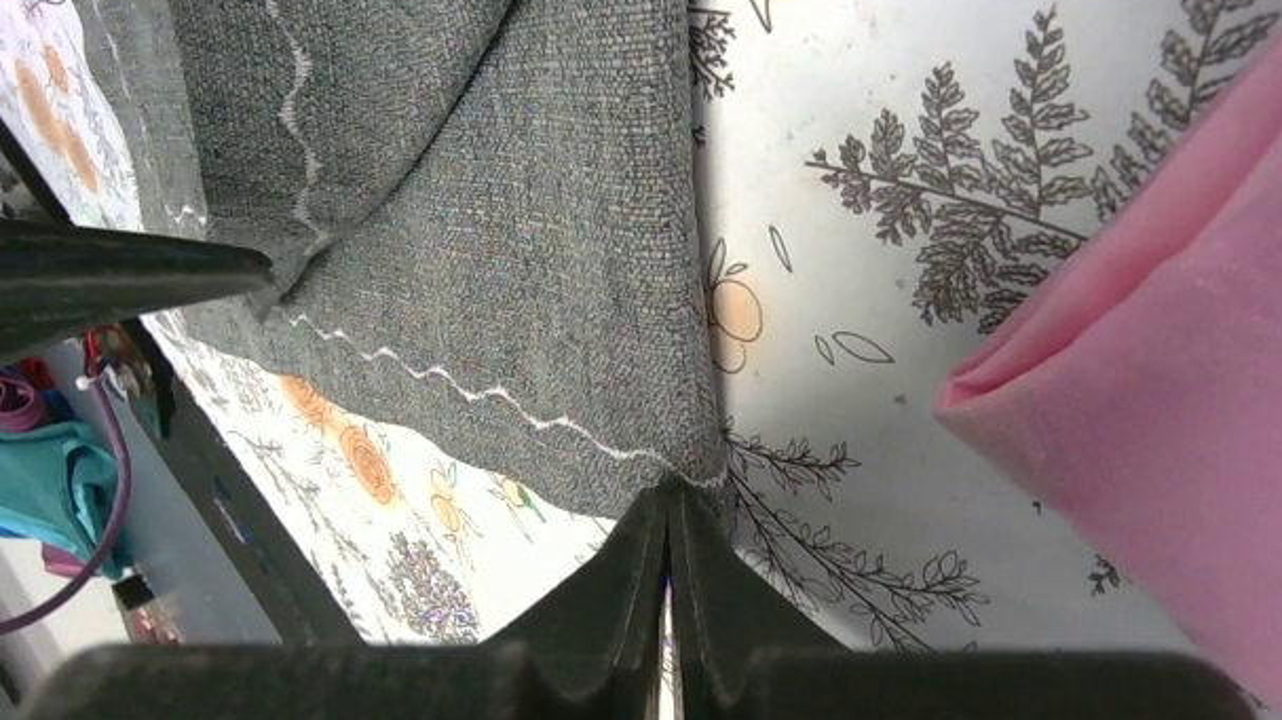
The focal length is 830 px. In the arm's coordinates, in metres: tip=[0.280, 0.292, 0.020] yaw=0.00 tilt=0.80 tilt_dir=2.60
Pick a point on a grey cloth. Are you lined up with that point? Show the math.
Grey cloth: pixel (438, 85)
Where the gripper would land if lowered vertically: (690, 492)
Offset right in the picture ≈ -0.046 m
Offset up in the picture ≈ 0.068 m
Picture right, in the arm's axes = (cos(yaw), sin(yaw)) = (cos(0.00), sin(0.00)) = (1.000, 0.000)
Picture up, in the arm's axes = (-sin(yaw), cos(yaw)) = (0.000, 1.000)
Move = offset right · picture right + offset up · picture up = -0.046 · (1.000, 0.000) + 0.068 · (0.000, 1.000) = (-0.046, 0.068) m
Target = tip + move = (0.280, 0.292) + (-0.046, 0.068) = (0.234, 0.360) m
Distance to move = √((-0.046)² + 0.068²) = 0.082 m
Lined up (within 0.02 m)? 0.082 ≥ 0.02, so no
